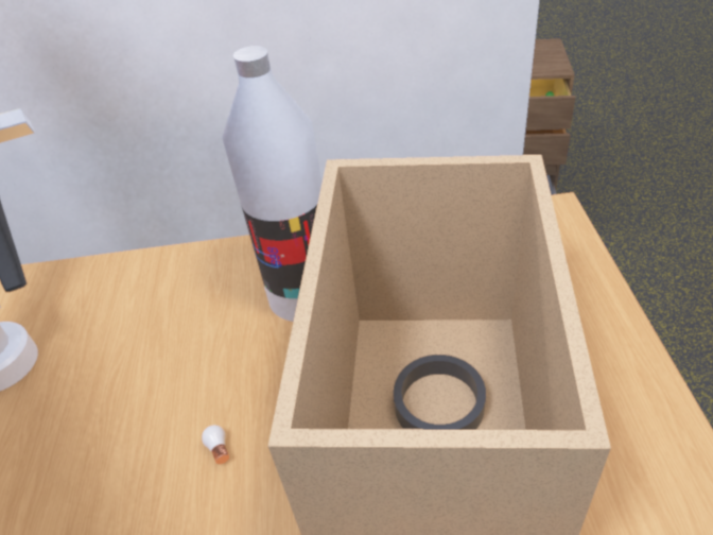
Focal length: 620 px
**Depth check: is point (32,280) in front of the bottle at pixel (273,176) from the camera's point of view? Yes or no?**
no

**Depth check: is point (512,237) in front of point (338,505) from the camera's point of view? Yes or no?**
no

**Depth check: is point (395,520) in front of the bulb at pixel (215,443) from the camera's point of view? Yes or no?**
yes

**Depth check: is point (102,28) in front of point (479,266) from the camera's point of view? Yes or no?**
no

